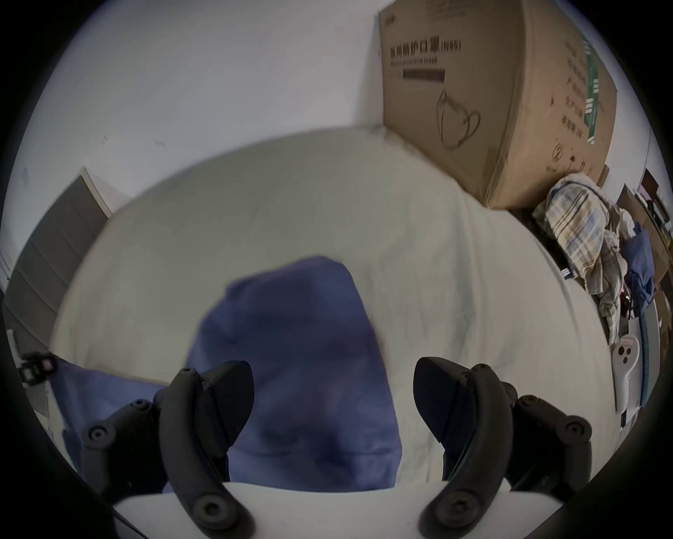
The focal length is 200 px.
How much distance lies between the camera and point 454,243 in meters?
0.203

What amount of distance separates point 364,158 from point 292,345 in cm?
36.1

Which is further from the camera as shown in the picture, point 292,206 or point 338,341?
point 292,206

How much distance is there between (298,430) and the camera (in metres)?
0.111

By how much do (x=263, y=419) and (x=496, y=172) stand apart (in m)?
0.398

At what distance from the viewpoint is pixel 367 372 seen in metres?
0.135

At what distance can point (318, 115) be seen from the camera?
584 millimetres

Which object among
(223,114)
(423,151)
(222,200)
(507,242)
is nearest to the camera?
(507,242)

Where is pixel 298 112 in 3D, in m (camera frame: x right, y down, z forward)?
(-0.136, -0.565, 0.562)

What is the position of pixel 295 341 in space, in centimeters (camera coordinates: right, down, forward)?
(-3.4, 5.8, 15.3)

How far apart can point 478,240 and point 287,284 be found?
8.92 inches

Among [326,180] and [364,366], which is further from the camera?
[326,180]

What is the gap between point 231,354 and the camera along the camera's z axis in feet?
0.487

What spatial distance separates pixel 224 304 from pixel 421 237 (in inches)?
8.87

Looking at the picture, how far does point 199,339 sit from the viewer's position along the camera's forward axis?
15.7 cm

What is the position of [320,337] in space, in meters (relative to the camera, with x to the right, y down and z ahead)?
(-0.013, 0.054, 0.153)

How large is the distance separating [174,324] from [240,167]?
401 millimetres

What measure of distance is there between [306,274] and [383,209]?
0.444 feet

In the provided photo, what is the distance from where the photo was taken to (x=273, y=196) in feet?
0.967

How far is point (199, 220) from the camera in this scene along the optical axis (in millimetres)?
287

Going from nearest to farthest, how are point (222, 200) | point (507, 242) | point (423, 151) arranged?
point (507, 242), point (222, 200), point (423, 151)

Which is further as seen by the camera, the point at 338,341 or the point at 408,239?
the point at 408,239

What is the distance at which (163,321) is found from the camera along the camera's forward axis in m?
0.172
